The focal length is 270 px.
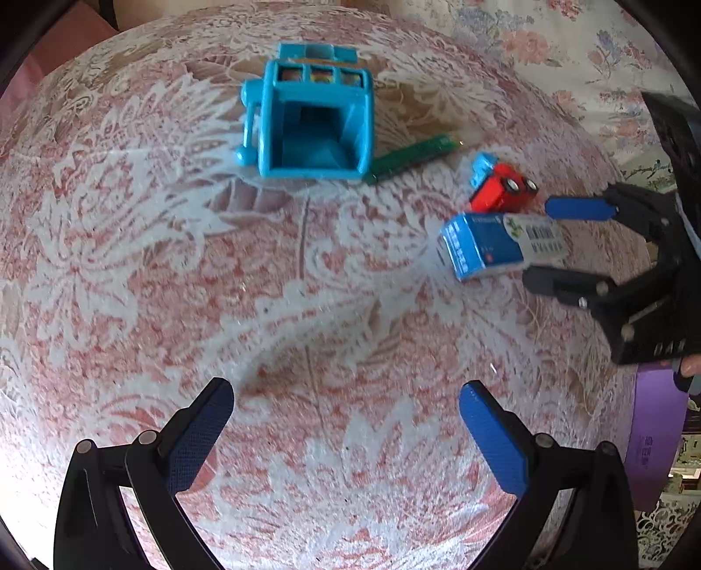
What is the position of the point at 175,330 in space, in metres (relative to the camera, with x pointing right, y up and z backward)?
(-0.080, -0.013, -0.108)

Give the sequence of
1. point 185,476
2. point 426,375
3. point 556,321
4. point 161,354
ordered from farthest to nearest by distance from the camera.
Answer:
point 556,321
point 426,375
point 161,354
point 185,476

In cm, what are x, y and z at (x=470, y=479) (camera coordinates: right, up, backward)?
(7.8, -11.1, -13.0)

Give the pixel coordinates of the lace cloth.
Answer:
(175, 263)

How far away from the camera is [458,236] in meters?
0.137

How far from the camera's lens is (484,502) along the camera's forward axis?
13.0cm

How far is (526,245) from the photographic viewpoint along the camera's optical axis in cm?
13.7

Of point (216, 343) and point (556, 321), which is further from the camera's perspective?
point (556, 321)

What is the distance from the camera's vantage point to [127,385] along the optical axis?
0.097 meters

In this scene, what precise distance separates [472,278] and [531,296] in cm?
5.8

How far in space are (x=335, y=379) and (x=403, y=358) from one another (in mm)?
36

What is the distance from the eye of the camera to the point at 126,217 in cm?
10.6

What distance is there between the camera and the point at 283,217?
0.128m

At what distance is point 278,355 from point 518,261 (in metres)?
0.141

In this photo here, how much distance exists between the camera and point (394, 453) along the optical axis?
124 mm

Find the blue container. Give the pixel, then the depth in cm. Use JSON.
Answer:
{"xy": [316, 127], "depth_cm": 12.1}

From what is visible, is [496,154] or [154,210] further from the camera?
[496,154]

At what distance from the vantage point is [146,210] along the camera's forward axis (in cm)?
11.0

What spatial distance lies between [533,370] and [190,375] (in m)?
0.208
